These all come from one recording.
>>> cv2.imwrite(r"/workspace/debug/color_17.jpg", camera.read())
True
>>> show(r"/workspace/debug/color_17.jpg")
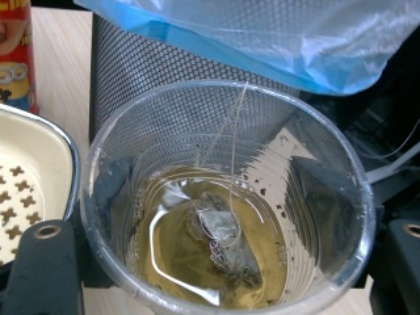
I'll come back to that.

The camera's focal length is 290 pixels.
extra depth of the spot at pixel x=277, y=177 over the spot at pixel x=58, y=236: 82 millimeters
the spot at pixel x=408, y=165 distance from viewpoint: 1785 millimeters
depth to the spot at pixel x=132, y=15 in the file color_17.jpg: 144 millimeters
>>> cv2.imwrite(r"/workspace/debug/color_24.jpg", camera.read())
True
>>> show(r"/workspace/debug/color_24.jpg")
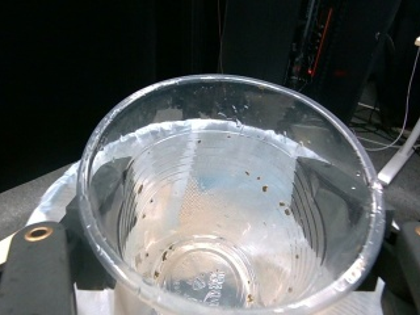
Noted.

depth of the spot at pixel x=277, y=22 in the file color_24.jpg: 1499 millimeters
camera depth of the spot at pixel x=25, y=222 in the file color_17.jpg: 141 millimeters
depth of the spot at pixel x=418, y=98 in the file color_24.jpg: 1694 millimeters
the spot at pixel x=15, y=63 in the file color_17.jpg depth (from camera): 246 millimeters
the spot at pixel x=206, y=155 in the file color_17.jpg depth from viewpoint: 159 millimeters
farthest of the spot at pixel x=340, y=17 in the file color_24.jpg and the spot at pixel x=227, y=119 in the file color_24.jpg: the spot at pixel x=340, y=17 in the file color_24.jpg
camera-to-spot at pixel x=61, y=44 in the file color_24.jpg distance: 962 millimeters
